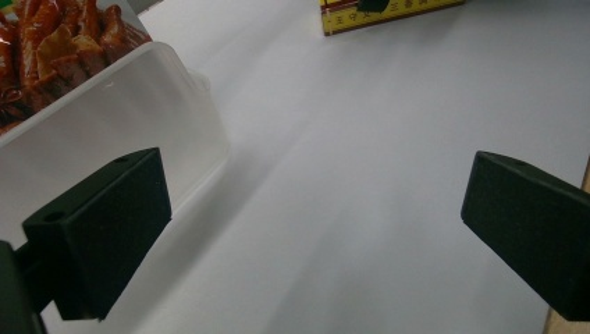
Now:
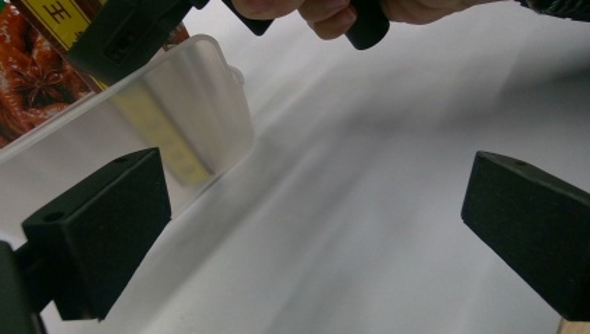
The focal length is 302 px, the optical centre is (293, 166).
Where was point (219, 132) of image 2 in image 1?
[188, 140]
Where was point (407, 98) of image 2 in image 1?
[380, 94]
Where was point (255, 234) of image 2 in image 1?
[229, 242]
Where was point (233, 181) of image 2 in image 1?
[207, 189]
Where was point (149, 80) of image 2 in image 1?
[103, 91]
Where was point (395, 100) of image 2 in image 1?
[369, 97]
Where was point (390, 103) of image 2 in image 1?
[364, 101]
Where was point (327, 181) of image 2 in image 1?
[302, 183]
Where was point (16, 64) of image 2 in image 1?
out of view
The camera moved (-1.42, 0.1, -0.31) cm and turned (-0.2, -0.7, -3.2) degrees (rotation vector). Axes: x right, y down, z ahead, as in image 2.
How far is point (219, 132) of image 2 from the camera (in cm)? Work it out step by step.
Match in image 1: (188, 140)
Lens distortion: small
Corrected for the turn = (188, 140) rotated by (0.2, 0.7, 3.2) degrees = (194, 133)
Disparity in x = 194 - 219 = -25 px
Pixels from centre = 194 - 293 = -99 px
Depth = (focal length * move right - pixels from centre * move ahead) / disparity = (302 * (-1.42) - (-99) * (-0.31)) / (-25) = (-428.84 - 30.69) / (-25) = -459.53 / (-25) = 18.4 cm
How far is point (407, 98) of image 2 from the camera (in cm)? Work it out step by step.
Match in image 1: (380, 94)
Lens distortion: small
Corrected for the turn = (380, 94) rotated by (0.2, 0.7, 3.2) degrees = (388, 98)
Disparity in x = 388 - 407 = -19 px
Pixels from centre = 388 - 293 = 95 px
Depth = (focal length * move right - pixels from centre * move ahead) / disparity = (302 * (-1.42) - 95 * (-0.31)) / (-19) = (-428.84 - (-29.45)) / (-19) = -399.39 / (-19) = 21.0 cm
